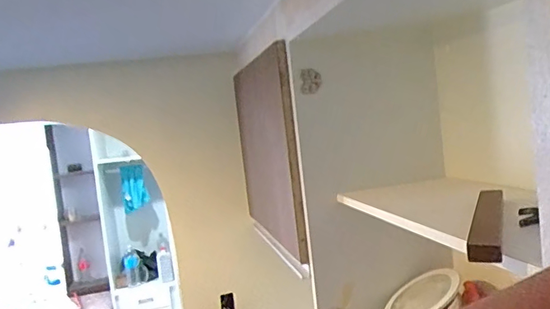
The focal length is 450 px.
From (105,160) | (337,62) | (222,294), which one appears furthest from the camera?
(105,160)

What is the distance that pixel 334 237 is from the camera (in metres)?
1.000

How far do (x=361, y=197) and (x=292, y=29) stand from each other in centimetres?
39.1

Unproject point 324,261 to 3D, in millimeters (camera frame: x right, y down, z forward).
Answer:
(110, 237, 996)

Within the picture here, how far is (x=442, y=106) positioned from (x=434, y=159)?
0.121 meters

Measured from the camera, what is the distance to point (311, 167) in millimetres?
960

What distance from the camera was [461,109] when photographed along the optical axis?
1.012m

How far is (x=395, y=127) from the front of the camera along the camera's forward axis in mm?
1018

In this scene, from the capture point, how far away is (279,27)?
39.65 inches

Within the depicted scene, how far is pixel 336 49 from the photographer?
0.948m

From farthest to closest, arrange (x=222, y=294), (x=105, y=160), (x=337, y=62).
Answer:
(x=105, y=160)
(x=222, y=294)
(x=337, y=62)

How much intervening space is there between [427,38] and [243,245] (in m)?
0.952

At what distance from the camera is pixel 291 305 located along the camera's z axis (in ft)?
5.365

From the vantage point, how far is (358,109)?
991mm

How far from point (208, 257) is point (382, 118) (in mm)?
837

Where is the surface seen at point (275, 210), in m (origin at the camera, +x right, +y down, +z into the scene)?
(0.002, 0.141, 1.143)

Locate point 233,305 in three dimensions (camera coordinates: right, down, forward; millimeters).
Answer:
(-144, 528, 1578)

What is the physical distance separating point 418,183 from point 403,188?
0.037m

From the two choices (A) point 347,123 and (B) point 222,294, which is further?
(B) point 222,294

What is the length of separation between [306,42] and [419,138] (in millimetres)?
344

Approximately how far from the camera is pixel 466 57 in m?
0.994

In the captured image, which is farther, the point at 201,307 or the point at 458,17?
the point at 201,307

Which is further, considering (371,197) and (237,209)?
(237,209)
